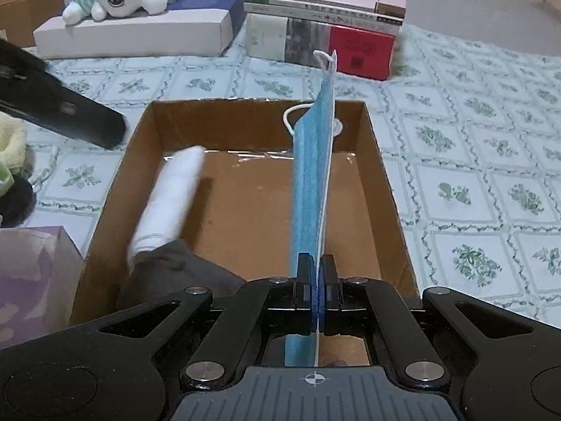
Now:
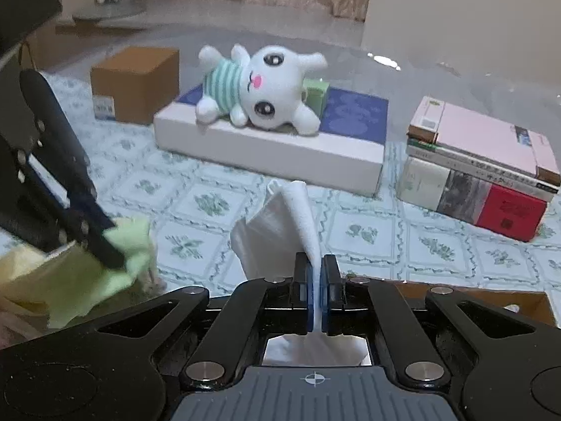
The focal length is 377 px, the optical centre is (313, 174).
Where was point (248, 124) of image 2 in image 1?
[107, 16]
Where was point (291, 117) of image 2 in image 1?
[140, 1]
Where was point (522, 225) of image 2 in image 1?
[373, 62]
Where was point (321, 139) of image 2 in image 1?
[169, 14]
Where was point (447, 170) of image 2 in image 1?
[284, 19]
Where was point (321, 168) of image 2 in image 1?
[169, 39]
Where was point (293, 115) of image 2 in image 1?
out of view
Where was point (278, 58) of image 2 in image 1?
out of view
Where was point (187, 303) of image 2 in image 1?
on the gripper
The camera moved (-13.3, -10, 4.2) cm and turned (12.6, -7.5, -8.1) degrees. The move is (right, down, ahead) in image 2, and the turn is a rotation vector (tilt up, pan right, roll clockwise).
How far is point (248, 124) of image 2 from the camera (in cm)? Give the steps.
Same point in image 1: (107, 16)
Lens distortion: too large to triangulate
Depth by eye ≈ 54.6 cm
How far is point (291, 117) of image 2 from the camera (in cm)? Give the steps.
Same point in image 1: (140, 1)
Lens distortion: too large to triangulate
Depth by eye ≈ 52.6 cm
